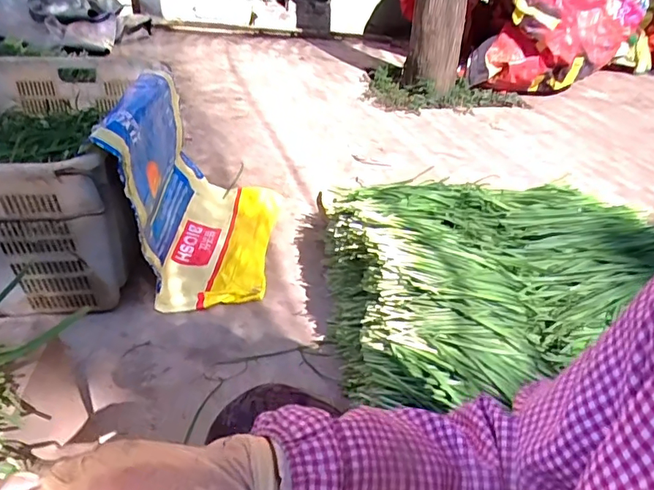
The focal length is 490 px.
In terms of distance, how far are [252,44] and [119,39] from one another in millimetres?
598

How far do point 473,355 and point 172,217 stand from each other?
770 millimetres

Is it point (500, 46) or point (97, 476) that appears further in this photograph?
point (500, 46)

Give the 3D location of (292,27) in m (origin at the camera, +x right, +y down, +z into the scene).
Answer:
(-0.158, -0.987, 2.241)

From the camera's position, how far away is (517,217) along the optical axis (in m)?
1.024

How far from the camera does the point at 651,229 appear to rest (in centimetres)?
98.1

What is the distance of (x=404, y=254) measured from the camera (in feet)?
2.645

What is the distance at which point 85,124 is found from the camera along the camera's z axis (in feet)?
3.939

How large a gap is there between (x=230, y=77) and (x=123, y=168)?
1.414 m

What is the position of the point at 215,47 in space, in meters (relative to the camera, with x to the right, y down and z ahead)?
(-0.529, -0.936, 2.345)

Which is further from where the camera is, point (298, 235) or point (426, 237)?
point (298, 235)

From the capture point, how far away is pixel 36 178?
2.620 feet

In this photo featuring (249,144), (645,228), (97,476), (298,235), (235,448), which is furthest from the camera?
(249,144)

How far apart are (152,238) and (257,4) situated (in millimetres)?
1516

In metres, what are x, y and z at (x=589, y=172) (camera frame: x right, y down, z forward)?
(0.921, -0.252, 1.730)

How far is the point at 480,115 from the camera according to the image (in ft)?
7.648

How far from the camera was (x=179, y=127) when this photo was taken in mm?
1303

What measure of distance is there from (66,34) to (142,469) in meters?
2.510

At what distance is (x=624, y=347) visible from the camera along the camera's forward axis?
24.2cm

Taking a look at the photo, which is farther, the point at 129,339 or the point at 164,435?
the point at 129,339

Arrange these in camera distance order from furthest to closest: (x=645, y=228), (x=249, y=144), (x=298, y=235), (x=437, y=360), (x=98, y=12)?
(x=98, y=12), (x=249, y=144), (x=298, y=235), (x=645, y=228), (x=437, y=360)

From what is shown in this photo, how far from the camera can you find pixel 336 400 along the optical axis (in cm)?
89.6

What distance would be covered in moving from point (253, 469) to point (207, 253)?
1022 mm
